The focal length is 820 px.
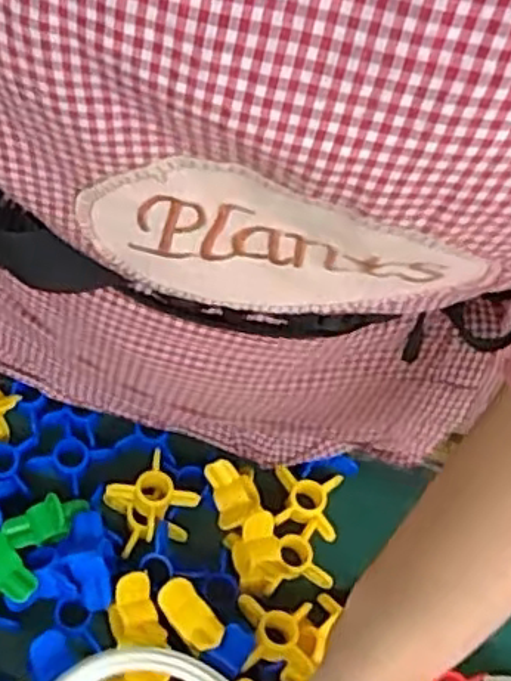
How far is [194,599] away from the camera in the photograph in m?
0.45

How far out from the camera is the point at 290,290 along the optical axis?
0.30 m

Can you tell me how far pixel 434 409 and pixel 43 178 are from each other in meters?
0.26

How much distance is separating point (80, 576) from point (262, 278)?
248 mm

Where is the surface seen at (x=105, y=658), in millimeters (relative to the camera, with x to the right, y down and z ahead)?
(-80, 169, 428)

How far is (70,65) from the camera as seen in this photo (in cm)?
19.5

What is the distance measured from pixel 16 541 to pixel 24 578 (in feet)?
0.07

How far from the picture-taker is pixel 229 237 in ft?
0.88

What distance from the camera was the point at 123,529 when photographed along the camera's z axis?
0.50m

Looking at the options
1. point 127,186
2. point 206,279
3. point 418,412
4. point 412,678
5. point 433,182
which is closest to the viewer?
point 433,182

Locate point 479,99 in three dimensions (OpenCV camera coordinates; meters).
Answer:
(0.047, -0.051, 0.183)

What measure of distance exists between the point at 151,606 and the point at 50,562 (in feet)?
0.20

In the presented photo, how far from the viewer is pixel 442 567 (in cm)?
32.6

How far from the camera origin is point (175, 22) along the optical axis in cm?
17.9

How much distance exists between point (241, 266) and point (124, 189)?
0.06 metres

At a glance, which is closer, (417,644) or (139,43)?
(139,43)

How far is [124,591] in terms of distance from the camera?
1.495ft

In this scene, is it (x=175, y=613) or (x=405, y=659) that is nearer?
(x=405, y=659)

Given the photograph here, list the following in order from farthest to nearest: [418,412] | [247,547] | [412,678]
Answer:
[247,547], [418,412], [412,678]

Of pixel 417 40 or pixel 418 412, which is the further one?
pixel 418 412

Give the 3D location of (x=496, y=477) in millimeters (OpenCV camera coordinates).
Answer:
(91, 53, 327)

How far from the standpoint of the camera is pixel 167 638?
17.56 inches

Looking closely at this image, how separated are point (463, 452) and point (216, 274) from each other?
0.14 metres
